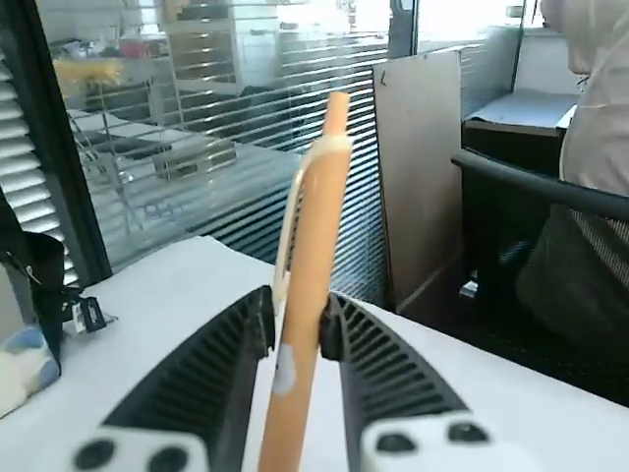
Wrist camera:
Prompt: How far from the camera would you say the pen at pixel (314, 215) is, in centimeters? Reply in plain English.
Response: Relative to the camera, the pen at pixel (314, 215) sits at a depth of 12.3 centimetres.

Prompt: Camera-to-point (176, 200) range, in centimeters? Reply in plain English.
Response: Point (176, 200) sits 70.6 centimetres from the camera.

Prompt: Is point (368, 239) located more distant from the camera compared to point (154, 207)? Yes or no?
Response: Yes

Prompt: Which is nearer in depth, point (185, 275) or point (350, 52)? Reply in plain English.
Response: Measured from the camera, the closer of point (185, 275) and point (350, 52) is point (185, 275).

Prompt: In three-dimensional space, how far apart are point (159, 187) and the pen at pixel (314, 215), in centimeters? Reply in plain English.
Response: Straight-line distance, point (159, 187) to the pen at pixel (314, 215): 61.1 centimetres.

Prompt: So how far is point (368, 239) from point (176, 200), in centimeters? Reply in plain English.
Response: The straight-line distance between point (368, 239) and point (176, 200) is 57.5 centimetres.

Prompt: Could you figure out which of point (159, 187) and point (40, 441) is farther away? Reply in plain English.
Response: Checking point (159, 187) against point (40, 441), the farther from the camera turns out to be point (159, 187).

